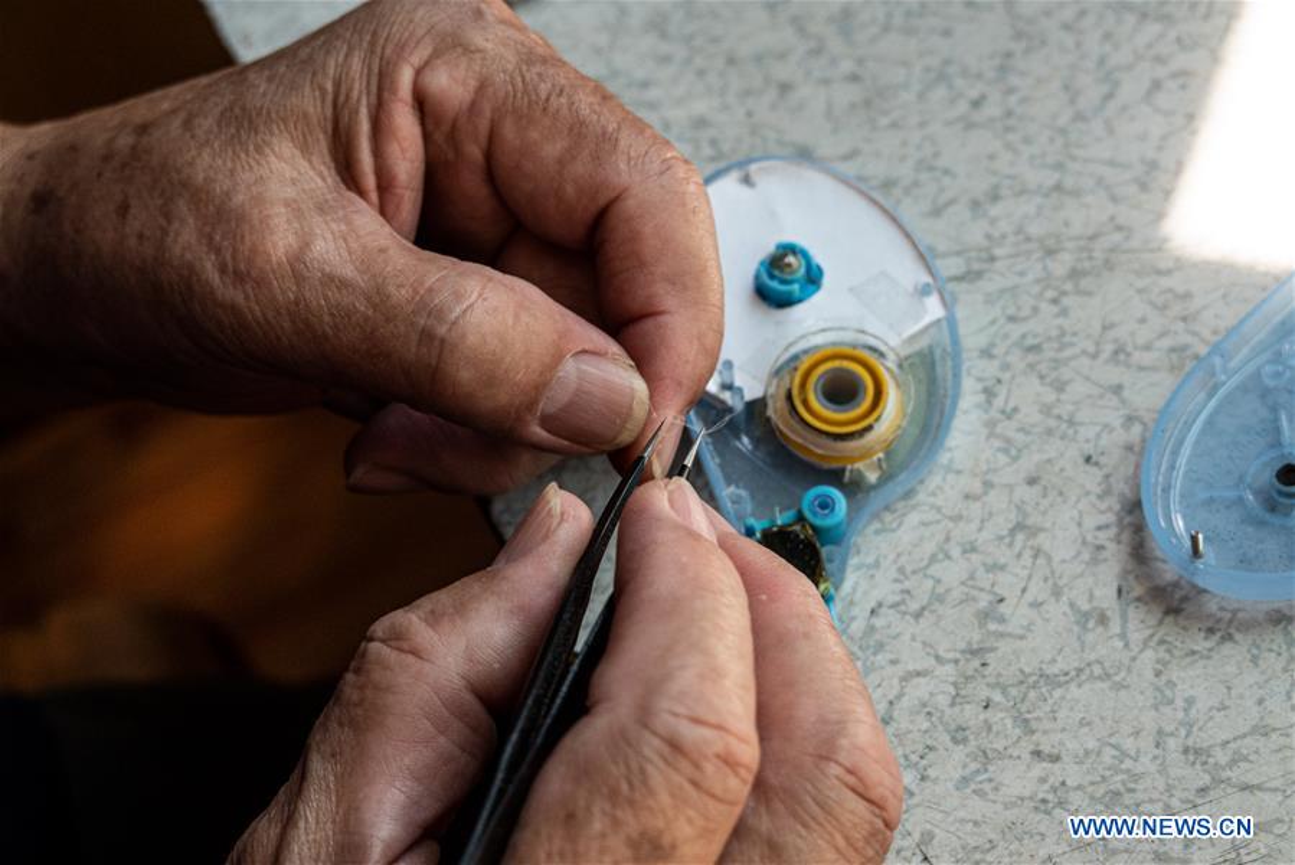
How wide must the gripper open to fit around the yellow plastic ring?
Looks like 19 millimetres.
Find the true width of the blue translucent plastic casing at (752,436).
Close to 45 millimetres.
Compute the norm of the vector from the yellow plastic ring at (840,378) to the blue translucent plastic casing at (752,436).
The distance is about 20 millimetres.
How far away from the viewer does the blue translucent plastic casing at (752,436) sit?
About 333 millimetres from the camera.
